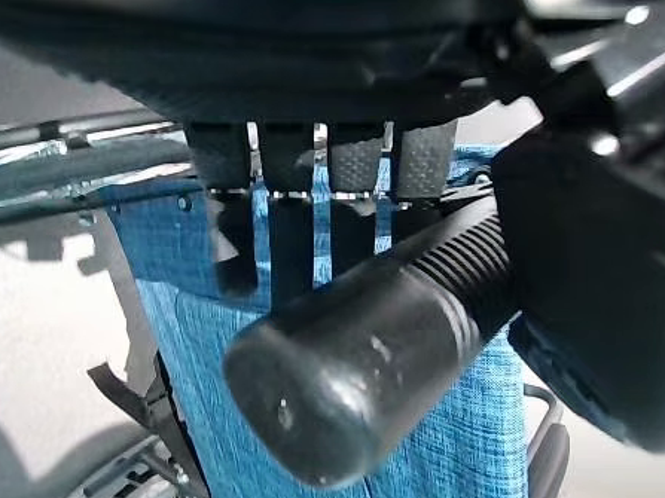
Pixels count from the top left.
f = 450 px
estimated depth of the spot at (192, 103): 3 inches
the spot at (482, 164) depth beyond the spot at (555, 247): 3 inches
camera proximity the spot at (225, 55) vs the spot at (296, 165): the spot at (225, 55)
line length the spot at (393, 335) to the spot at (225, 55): 2 inches
